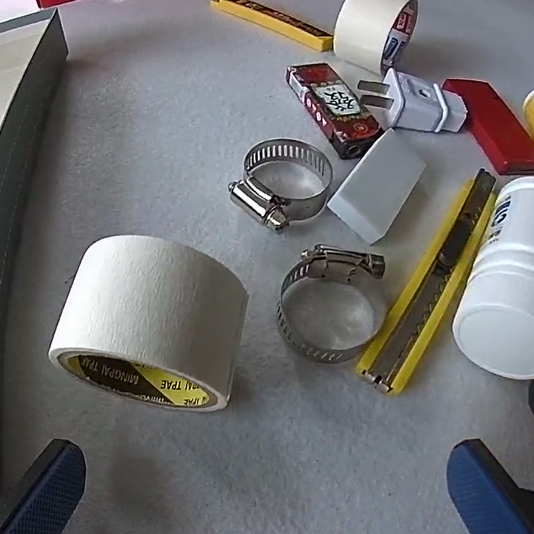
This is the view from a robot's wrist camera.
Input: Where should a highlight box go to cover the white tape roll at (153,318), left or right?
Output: left
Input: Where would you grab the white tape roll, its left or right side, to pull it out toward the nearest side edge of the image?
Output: left
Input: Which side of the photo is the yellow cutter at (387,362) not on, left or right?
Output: left
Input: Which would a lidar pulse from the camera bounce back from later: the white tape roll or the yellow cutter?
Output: the yellow cutter
